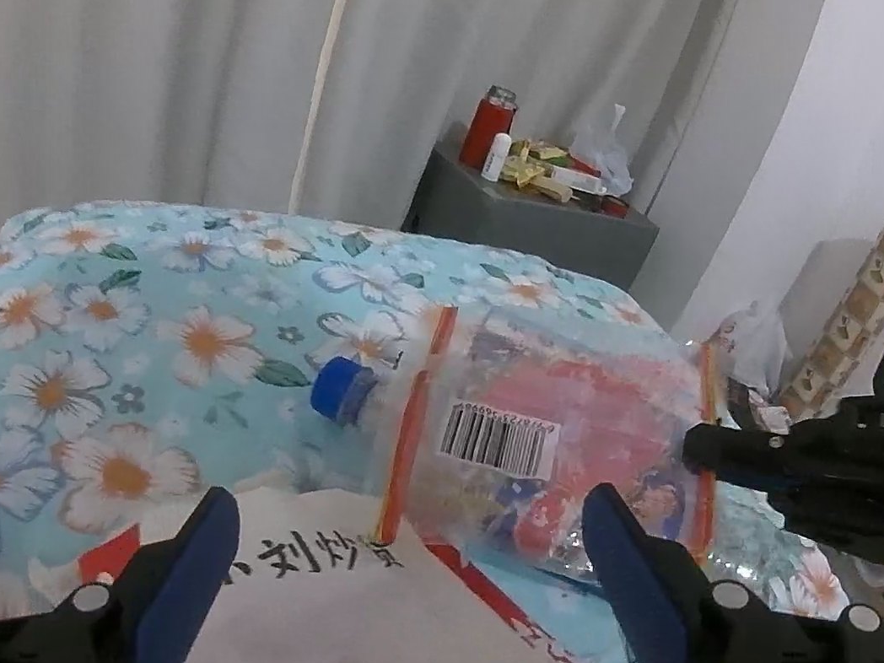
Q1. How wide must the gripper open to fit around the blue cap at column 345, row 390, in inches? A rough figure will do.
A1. 1 in

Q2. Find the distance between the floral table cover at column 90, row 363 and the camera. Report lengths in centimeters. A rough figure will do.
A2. 25 cm

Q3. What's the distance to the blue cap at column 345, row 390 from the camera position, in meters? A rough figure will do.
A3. 0.26 m

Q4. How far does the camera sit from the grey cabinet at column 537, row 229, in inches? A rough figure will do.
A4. 41 in

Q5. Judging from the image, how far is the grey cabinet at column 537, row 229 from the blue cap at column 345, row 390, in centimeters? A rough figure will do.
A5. 89 cm

